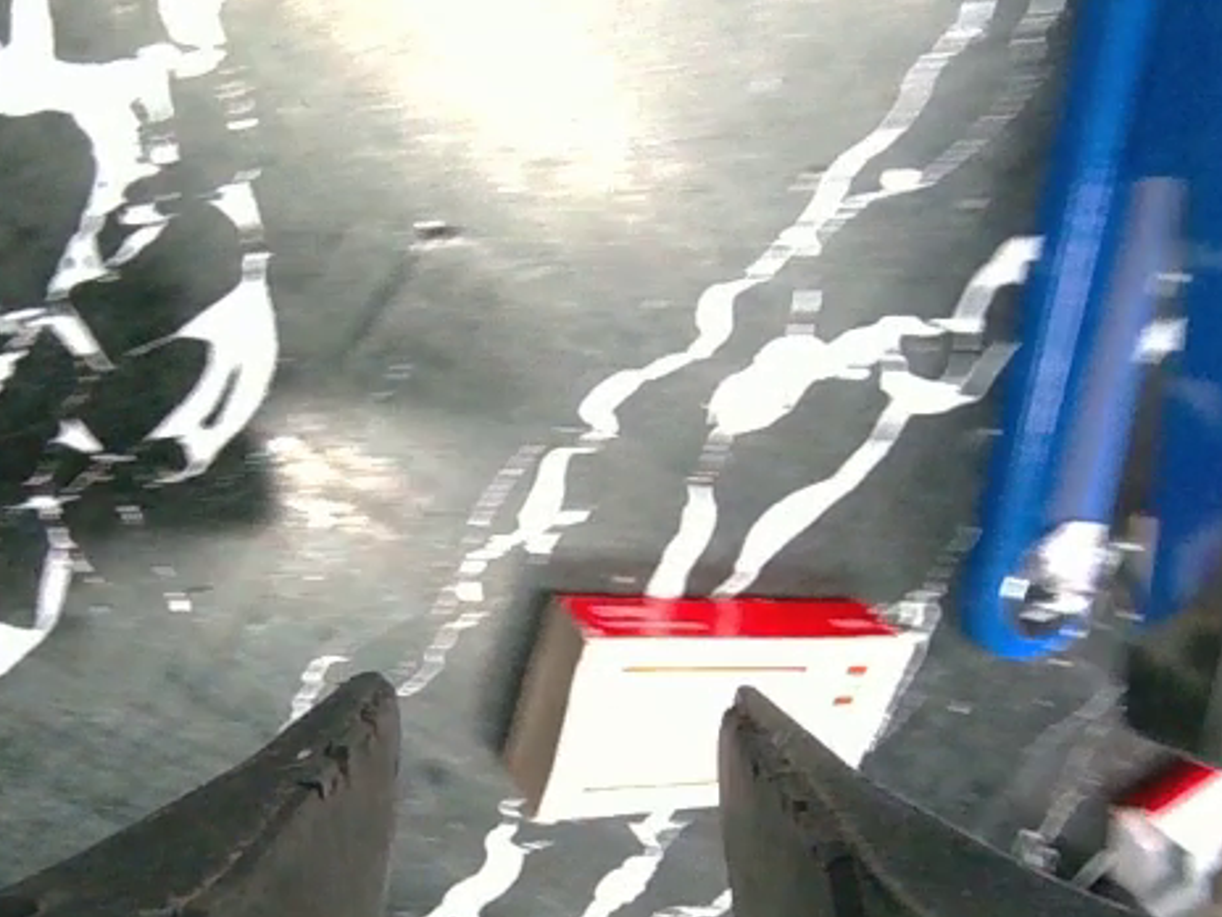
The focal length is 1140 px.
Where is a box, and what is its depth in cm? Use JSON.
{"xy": [643, 660], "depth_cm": 19.0}
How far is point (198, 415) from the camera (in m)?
0.153
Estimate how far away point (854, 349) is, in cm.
19.5
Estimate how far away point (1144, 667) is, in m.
0.204
